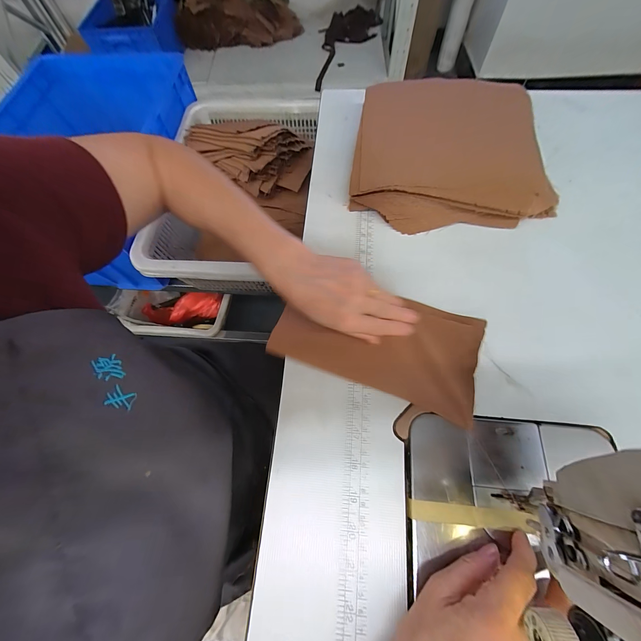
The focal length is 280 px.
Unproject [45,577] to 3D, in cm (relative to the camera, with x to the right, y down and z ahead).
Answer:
(-14.2, 13.3, 14.6)

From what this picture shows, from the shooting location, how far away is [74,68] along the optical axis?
25.99 inches

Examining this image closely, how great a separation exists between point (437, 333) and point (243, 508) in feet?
1.043

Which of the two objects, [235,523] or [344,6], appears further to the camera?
[344,6]

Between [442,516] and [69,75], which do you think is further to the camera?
[69,75]

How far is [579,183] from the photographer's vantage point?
14.98 inches

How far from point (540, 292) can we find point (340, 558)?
0.338m

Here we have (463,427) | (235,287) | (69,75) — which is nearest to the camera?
(463,427)

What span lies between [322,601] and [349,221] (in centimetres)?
38.1

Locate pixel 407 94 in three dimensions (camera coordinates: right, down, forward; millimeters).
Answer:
(116, -301, 375)

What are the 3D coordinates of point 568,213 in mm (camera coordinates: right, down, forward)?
(321, -139, 365)

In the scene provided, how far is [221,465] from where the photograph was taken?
9.10 inches

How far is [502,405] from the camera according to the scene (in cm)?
26.8

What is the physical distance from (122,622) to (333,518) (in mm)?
146

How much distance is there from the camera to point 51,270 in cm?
17.7

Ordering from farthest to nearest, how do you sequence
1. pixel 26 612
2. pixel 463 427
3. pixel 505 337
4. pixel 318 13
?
pixel 318 13 → pixel 505 337 → pixel 463 427 → pixel 26 612

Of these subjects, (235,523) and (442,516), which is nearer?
(442,516)

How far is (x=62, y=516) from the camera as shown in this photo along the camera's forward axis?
155 mm

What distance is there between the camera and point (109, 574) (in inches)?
6.47

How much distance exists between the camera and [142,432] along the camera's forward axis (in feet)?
0.629

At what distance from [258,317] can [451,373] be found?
99.3cm

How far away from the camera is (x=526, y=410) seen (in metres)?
0.266

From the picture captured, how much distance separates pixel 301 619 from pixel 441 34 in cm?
289.0
